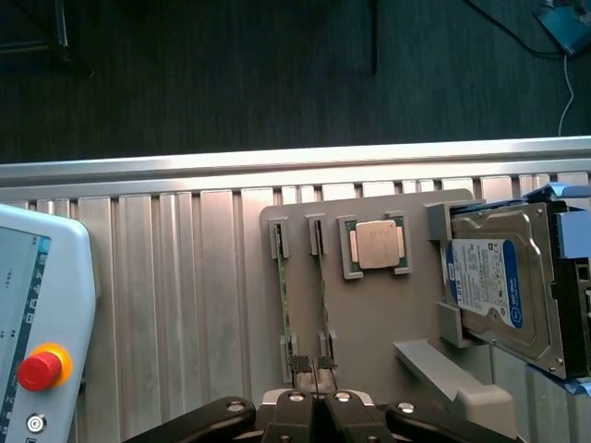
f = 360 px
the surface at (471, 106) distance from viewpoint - 1.270 metres
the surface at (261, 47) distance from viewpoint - 1.248 metres
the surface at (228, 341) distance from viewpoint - 0.350 metres
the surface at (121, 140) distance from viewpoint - 1.202 metres
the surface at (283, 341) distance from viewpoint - 0.332 metres
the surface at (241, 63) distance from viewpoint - 1.240 metres
